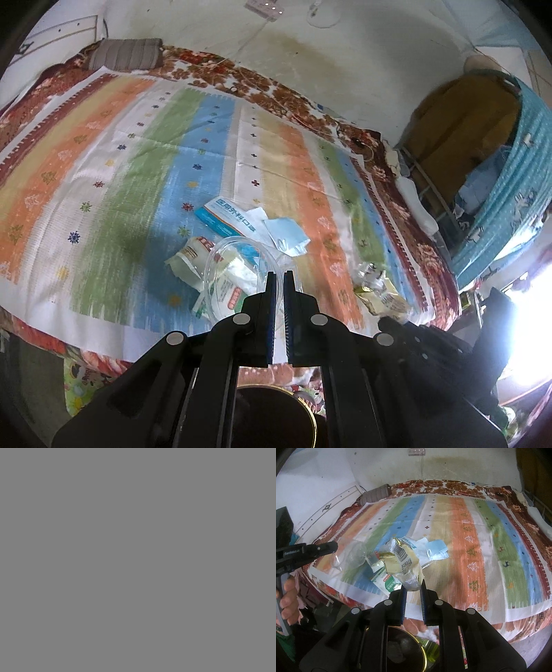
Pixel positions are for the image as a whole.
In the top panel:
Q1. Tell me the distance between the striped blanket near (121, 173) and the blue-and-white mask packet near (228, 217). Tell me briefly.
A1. Best guess: 24.2 centimeters.

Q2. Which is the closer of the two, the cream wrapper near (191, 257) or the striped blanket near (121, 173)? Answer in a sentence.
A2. Pretty sure it's the cream wrapper.

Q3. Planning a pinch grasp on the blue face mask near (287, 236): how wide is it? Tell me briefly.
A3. Looks like 9.6 centimeters.

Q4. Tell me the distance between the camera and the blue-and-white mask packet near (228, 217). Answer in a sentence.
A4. I'd say 37.8 centimeters.

